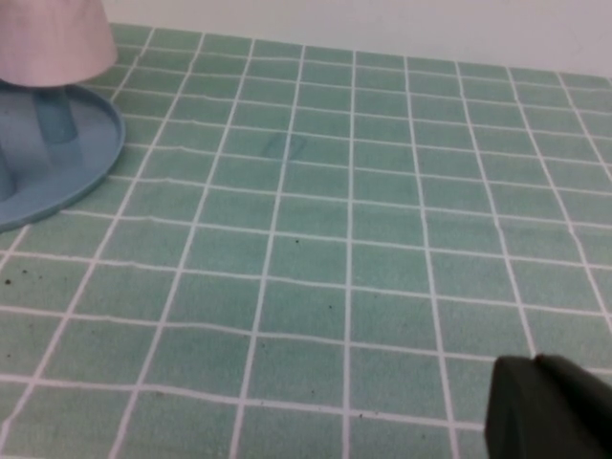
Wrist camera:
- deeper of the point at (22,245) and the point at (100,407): The point at (22,245).
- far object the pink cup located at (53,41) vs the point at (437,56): The point at (437,56).
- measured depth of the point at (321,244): 0.363 m.
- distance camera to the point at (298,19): 0.552 m.
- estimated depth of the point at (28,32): 0.354 m.
